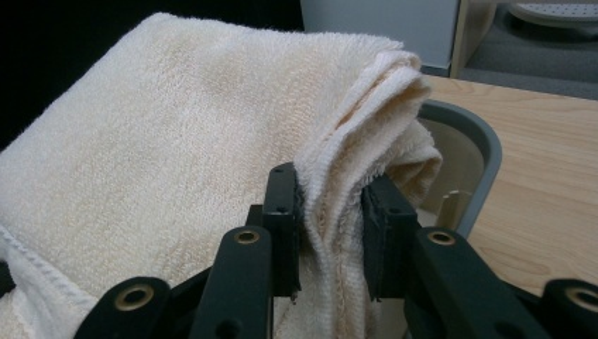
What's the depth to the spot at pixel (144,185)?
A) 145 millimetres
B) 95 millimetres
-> B
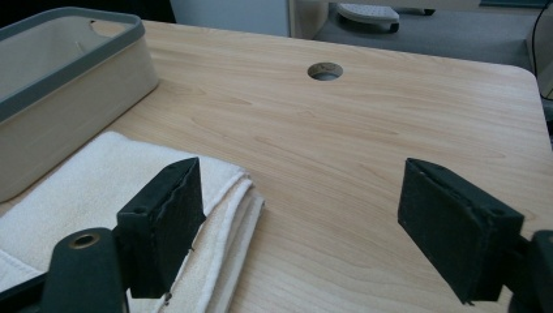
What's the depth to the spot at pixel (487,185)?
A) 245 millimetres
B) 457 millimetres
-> A
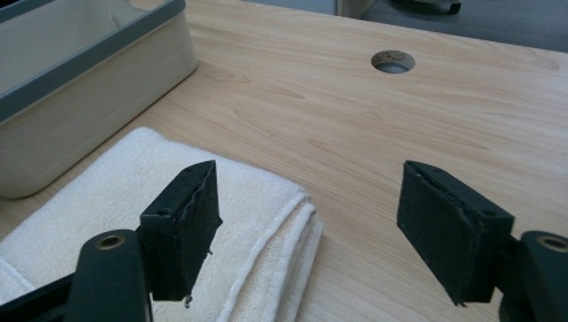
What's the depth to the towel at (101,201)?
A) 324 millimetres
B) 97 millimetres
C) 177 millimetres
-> C
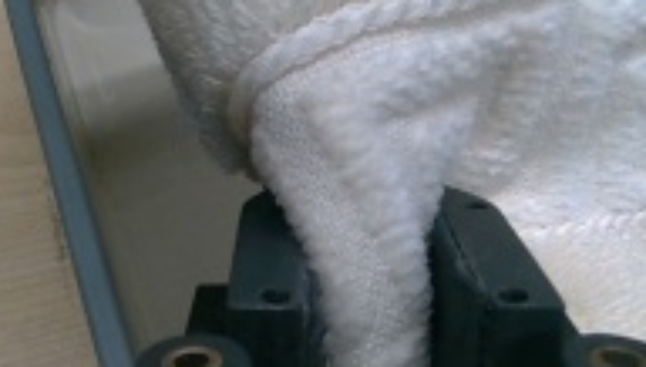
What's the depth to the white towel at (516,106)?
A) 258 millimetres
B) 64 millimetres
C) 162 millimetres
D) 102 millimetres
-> D
